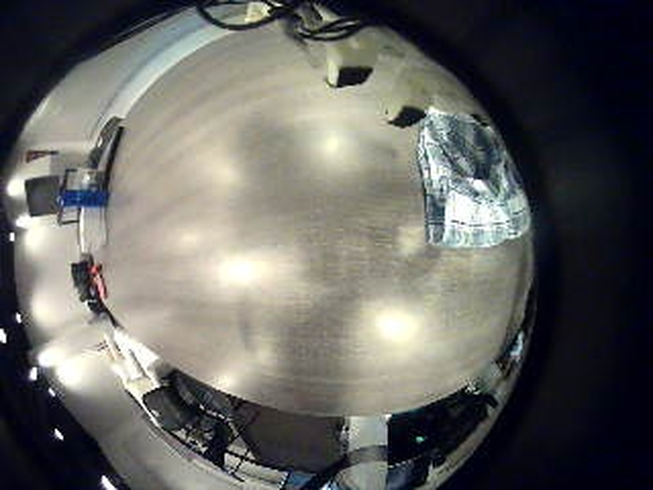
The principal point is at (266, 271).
What's the as-the-crow-flies distance from point <384, 213> to point <272, 339>, in centimeters? Just the number. -> 21.6
Any idea how far point <315, 309> is from point <233, 297>, in centimeters? Just the number. -> 11.7
Any idea how far point <323, 188> is from point <217, 256>, in centimeters? Just the number. -> 16.8
Find the distance between point <278, 299> and the camera. Measure in centimeters. Just the number. -> 19.6
